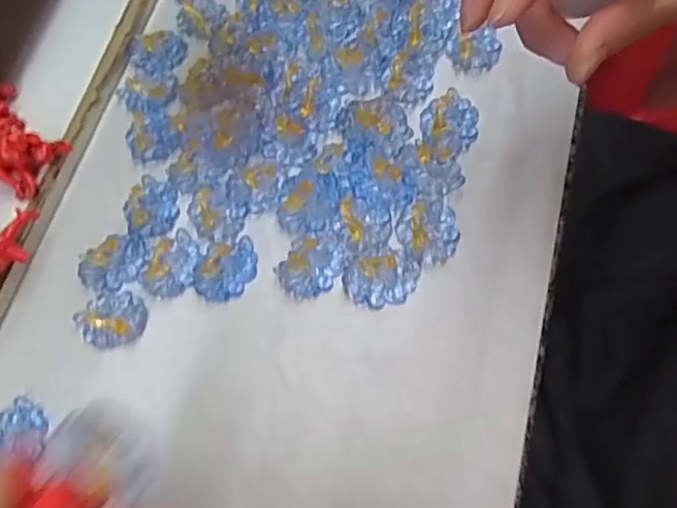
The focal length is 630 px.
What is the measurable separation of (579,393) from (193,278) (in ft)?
0.766

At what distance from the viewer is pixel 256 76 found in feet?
1.222

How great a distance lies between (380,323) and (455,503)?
0.291 feet

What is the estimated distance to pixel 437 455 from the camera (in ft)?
0.927

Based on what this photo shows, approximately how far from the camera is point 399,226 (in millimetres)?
329

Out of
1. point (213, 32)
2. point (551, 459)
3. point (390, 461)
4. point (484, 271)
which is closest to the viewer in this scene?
point (390, 461)

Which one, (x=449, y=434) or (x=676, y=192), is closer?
(x=449, y=434)

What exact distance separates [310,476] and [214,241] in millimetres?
133

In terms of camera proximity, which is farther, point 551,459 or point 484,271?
point 551,459

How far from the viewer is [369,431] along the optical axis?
0.954ft

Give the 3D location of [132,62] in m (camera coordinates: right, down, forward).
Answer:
(-0.132, -0.122, 0.401)

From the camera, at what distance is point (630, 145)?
444mm

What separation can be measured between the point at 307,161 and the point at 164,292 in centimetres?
10.6

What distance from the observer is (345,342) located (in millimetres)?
311

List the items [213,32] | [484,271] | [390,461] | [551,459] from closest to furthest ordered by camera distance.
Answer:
1. [390,461]
2. [484,271]
3. [551,459]
4. [213,32]

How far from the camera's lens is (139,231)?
34.7cm

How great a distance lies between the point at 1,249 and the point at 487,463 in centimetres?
26.6

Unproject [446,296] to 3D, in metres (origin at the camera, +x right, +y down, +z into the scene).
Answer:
(0.053, 0.021, 0.313)

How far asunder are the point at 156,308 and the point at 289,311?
0.240ft

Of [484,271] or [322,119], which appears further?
[322,119]

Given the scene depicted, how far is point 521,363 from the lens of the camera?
29.5 cm

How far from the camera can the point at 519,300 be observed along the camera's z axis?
307 millimetres

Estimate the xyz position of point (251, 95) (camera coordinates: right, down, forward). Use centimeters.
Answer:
(-5.2, -9.4, 37.2)
